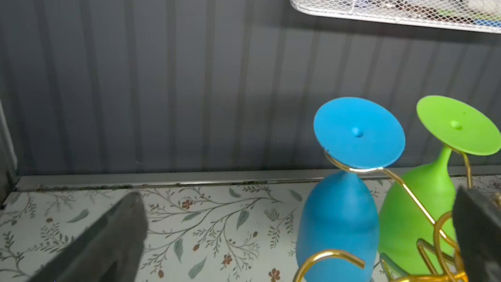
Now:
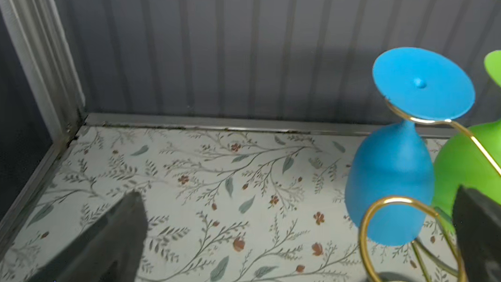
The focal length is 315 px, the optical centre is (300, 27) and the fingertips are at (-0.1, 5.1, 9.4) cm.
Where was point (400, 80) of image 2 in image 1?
[339, 131]
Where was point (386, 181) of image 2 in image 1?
[332, 231]
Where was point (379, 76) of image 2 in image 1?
[319, 128]
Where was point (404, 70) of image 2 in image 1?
[342, 120]
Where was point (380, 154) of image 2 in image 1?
[326, 204]
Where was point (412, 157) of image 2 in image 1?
[356, 205]
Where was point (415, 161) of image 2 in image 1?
[358, 208]
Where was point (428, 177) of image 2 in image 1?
[372, 223]
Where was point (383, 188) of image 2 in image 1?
[329, 239]
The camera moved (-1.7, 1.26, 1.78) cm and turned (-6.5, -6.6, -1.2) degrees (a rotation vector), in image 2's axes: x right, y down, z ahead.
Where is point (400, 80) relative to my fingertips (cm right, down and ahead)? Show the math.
In image 1: (339, 131)
Lens distortion: small
With the camera's turn undone = (339, 131) rotated by (6.5, 6.6, 1.2) degrees = (373, 95)
Disparity in x = 373 - 400 = -27 px
Pixels from centre = 373 - 300 = 73 px
Depth = (focal length × move right - pixels from centre × move ahead) / disparity = (315 × (-1.7) - 73 × 1.78) / (-27) = (-535.5 - 129.94) / (-27) = -665.44 / (-27) = 24.6 cm
Right of the camera ≈ 7.8 cm
Down from the camera ≈ 3.9 cm
From the fingertips = (right, down, depth) - fingertips = (7.8, 3.9, 24.6) - (-0.1, 5.1, 9.4) = (7.9, -1.2, 15.2) cm
Between the fingers? no
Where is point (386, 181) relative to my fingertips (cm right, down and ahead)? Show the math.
In image 1: (332, 231)
Lens distortion: small
With the camera's turn undone = (332, 231) rotated by (6.5, 6.6, 1.2) degrees = (362, 187)
Disparity in x = 362 - 386 = -24 px
Pixels from centre = 362 - 300 = 62 px
Depth = (focal length × move right - pixels from centre × move ahead) / disparity = (315 × (-1.7) - 62 × 1.78) / (-24) = (-535.5 - 110.36) / (-24) = -645.86 / (-24) = 26.9 cm
Right of the camera ≈ 7.4 cm
Down from the camera ≈ 12.3 cm
From the fingertips = (right, down, depth) - fingertips = (7.4, 12.3, 26.9) - (-0.1, 5.1, 9.4) = (7.5, 7.2, 17.5) cm
Between the fingers? no
